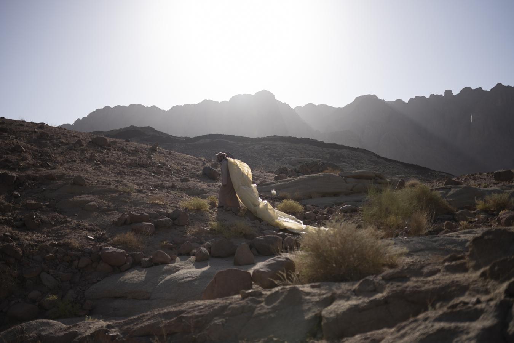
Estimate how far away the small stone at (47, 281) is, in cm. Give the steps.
Endpoints: (40, 273), (57, 287)
Actual size ≈ 34.8 cm
Size in the image = √((57 - 40)² + (287 - 273)²) = 22 px
Focal length ≈ 330 px
Distance from the camera = focal length × actual size / size in the image = 330 × 34.8 / 22 = 522.0 cm
